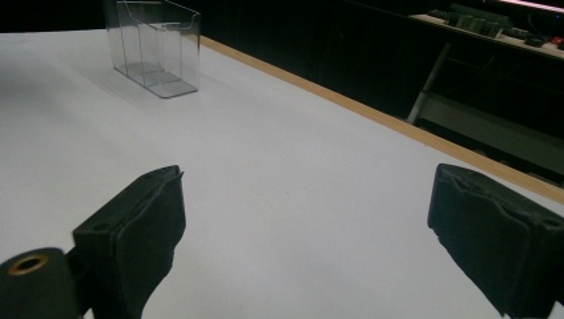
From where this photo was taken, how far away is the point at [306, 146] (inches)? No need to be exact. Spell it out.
Thirteen inches.
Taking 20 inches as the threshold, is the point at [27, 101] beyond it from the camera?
No.
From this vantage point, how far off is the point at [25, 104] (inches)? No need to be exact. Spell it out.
Twelve inches.
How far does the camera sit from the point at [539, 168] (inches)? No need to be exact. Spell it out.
Fifty-nine inches.
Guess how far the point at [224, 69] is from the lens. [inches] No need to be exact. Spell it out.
Nineteen inches.
